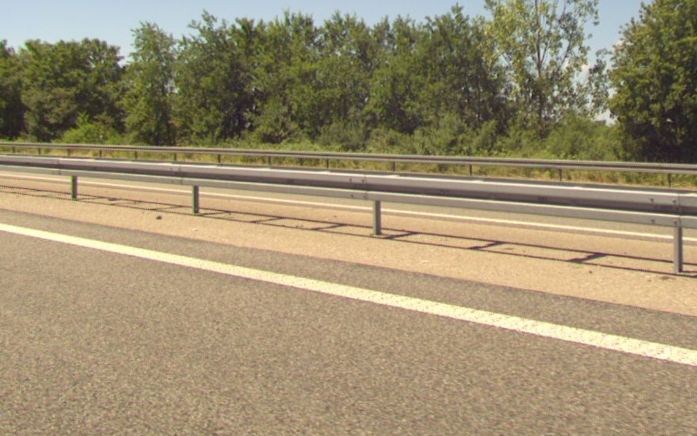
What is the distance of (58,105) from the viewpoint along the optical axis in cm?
6345

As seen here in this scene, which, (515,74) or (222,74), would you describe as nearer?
(515,74)

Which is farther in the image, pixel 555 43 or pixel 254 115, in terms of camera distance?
pixel 254 115

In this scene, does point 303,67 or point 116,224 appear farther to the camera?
point 303,67

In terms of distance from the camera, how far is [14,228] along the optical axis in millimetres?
12041

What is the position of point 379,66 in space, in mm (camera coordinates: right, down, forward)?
(1667, -7777, 43666)

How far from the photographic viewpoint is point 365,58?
44.6 meters

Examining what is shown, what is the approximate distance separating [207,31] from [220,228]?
135ft

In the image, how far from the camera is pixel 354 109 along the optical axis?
144ft

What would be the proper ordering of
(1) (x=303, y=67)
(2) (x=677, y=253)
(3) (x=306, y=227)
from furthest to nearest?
(1) (x=303, y=67), (3) (x=306, y=227), (2) (x=677, y=253)

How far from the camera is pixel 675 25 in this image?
2908cm

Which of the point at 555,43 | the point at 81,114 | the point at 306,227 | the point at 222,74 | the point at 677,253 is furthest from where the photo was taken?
the point at 81,114

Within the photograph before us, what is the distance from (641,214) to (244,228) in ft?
18.8

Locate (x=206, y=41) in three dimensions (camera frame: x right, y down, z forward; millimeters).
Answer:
(-8570, -10371, 50226)

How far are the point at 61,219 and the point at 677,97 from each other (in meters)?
22.0

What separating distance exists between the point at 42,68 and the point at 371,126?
32358 millimetres

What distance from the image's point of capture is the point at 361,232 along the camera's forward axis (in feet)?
37.4

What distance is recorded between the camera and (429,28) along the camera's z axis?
1472 inches

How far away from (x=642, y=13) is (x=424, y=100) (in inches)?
434

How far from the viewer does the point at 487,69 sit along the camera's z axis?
3611 cm

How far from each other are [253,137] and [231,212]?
37402 mm

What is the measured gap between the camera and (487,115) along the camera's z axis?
3594 centimetres

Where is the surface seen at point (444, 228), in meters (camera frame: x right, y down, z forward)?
(1.34, 0.14, 11.65)
